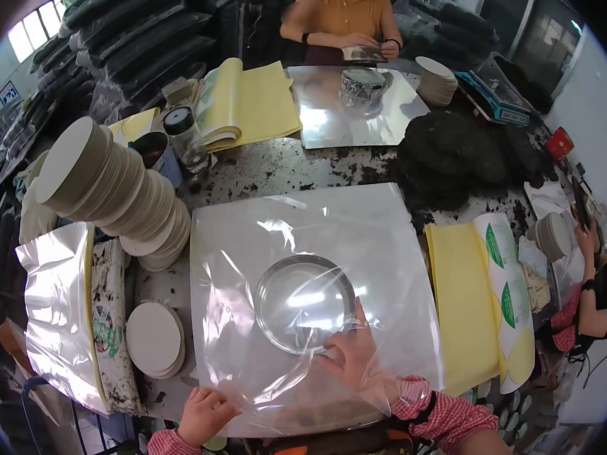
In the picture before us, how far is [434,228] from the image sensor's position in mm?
482

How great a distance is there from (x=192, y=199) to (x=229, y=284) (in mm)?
272

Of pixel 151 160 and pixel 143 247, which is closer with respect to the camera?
pixel 143 247

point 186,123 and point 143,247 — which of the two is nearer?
point 143,247

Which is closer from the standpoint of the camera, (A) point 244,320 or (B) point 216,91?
(A) point 244,320

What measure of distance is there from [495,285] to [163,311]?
2.530 ft

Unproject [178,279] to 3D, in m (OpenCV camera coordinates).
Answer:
(-0.282, 0.116, 0.465)

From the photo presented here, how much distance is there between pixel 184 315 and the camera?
427 mm

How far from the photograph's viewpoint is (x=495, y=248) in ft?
1.46

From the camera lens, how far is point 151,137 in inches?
21.39

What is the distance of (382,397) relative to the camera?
281 millimetres

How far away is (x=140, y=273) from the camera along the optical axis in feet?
1.54

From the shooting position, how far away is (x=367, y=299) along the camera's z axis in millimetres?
427

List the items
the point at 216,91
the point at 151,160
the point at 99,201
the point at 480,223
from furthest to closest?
the point at 216,91
the point at 480,223
the point at 151,160
the point at 99,201

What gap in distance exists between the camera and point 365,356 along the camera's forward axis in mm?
312

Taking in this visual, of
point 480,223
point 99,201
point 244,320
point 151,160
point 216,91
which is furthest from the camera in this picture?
point 216,91

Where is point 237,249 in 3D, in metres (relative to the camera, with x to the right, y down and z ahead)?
(-0.130, 0.042, 0.448)

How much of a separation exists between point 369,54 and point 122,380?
113.6 centimetres

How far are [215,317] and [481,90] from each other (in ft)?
4.04

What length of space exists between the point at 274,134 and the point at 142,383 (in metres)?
0.75

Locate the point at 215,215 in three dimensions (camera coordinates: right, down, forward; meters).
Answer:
(-0.201, -0.028, 0.511)

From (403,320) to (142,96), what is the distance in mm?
1719

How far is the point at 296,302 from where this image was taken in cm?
38.4
